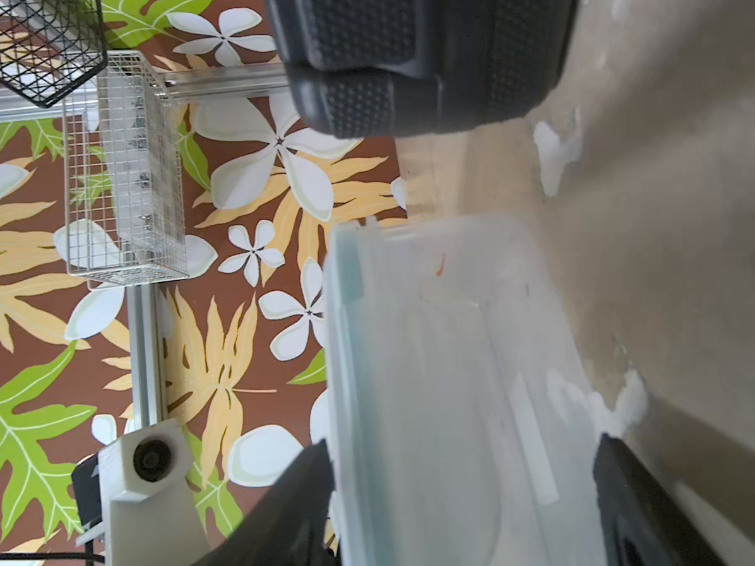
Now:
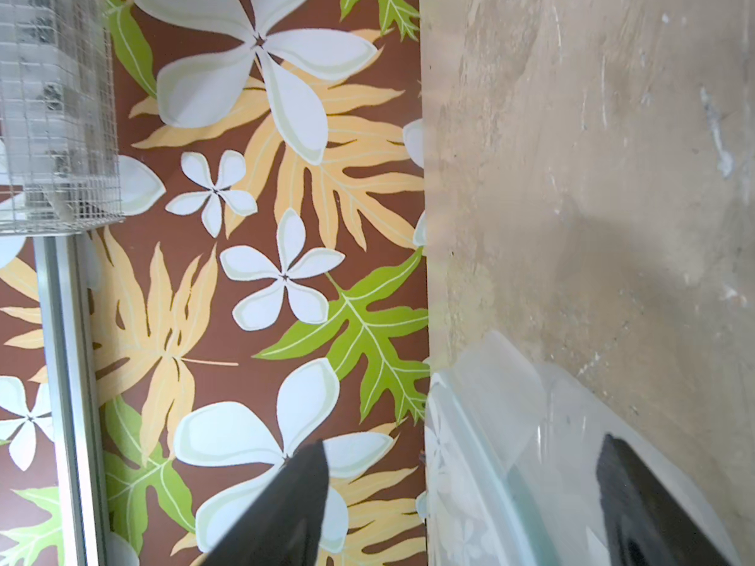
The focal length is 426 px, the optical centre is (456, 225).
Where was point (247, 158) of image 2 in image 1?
[275, 223]
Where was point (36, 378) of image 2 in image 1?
[124, 415]
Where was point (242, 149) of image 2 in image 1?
[271, 218]
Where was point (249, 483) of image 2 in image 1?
hidden
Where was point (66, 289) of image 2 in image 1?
[148, 335]
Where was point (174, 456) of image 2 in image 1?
[228, 478]
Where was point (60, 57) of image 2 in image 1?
[150, 157]
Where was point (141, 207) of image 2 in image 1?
[201, 270]
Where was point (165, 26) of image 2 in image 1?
[215, 142]
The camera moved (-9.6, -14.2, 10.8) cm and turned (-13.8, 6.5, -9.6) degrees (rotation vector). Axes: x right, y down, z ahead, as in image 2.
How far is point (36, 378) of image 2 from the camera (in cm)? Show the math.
Same point in image 1: (124, 415)
Lens distortion: small, but non-square pixels can throw off triangulation
Depth ≈ 48.3 cm
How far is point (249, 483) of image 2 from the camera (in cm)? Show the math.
Same point in image 1: hidden, so can't triangulate
Depth ≈ 56.1 cm
